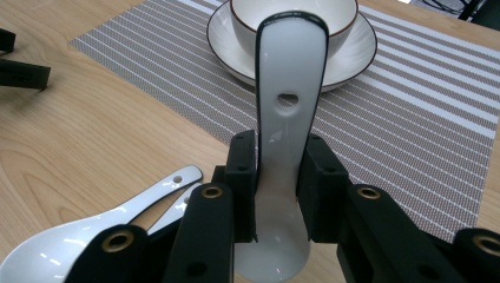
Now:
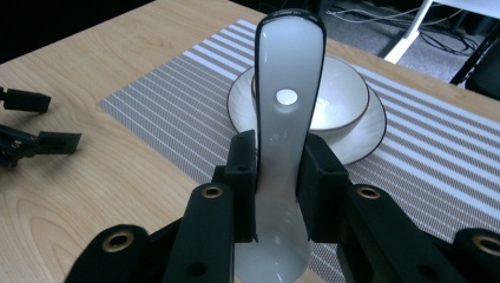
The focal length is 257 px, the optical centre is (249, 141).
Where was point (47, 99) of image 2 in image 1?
[12, 36]
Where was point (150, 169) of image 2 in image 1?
[127, 102]
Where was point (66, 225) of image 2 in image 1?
[38, 157]
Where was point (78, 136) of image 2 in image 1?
[46, 69]
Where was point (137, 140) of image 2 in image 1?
[113, 76]
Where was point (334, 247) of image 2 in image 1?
hidden
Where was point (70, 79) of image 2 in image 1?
[37, 19]
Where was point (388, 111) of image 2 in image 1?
[379, 41]
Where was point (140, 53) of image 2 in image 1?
out of view
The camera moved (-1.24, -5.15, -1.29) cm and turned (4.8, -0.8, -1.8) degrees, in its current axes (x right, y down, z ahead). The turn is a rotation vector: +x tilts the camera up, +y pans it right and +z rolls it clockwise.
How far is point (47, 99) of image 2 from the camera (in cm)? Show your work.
Match in image 1: (12, 36)
Lens distortion: small
With the camera's turn undone = (12, 36) rotated by (-4.8, 0.8, 1.8) degrees = (29, 55)
Parallax in y = 55 - 99 = -44 px
Pixels from centre = 55 - 141 = -86 px
Depth = (focal length * move down - pixels from centre * move ahead) / parallax = (257 * (-5.15) - (-86) * (-1.29)) / (-44) = (-1323.55 - 110.94) / (-44) = -1434.49 / (-44) = 32.6 cm
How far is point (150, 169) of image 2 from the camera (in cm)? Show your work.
Match in image 1: (127, 102)
Lens distortion: small
With the camera's turn undone = (127, 102) rotated by (-4.8, 0.8, 1.8) degrees = (133, 120)
Parallax in y = 120 - 169 = -49 px
Pixels from centre = 120 - 141 = -21 px
Depth = (focal length * move down - pixels from centre * move ahead) / parallax = (257 * (-5.15) - (-21) * (-1.29)) / (-49) = (-1323.55 - 27.09) / (-49) = -1350.64 / (-49) = 27.6 cm
